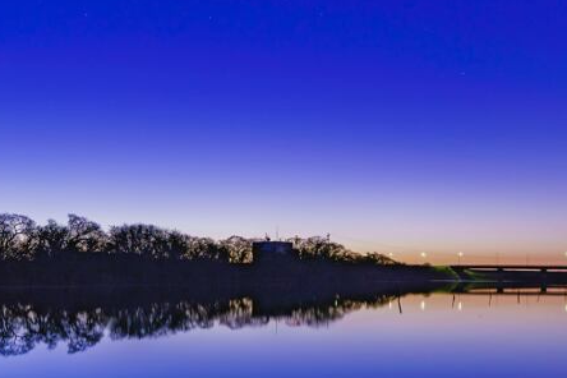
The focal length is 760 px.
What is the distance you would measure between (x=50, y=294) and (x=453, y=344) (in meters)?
56.2

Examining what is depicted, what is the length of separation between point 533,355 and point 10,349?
632 inches

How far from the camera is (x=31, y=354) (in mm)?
21070

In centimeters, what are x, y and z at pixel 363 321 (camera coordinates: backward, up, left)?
(-3852, -666, -387)

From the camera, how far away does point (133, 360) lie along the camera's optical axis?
2003 cm

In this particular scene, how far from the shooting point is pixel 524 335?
32589mm

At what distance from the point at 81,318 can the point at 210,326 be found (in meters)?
7.47

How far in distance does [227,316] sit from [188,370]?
23.7 m

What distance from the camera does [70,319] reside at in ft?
117

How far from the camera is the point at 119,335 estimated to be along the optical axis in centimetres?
2743

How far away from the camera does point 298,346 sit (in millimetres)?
24863

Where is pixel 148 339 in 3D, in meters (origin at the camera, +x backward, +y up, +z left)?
(-26.27, -5.34, 4.74)

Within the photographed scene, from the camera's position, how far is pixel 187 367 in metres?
19.2

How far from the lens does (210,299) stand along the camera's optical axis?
70.4m

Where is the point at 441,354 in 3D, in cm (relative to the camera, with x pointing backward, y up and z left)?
(-2369, -506, -467)

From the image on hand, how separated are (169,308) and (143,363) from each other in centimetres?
3143

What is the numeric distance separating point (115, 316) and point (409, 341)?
17600mm

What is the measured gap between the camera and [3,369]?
17806 mm
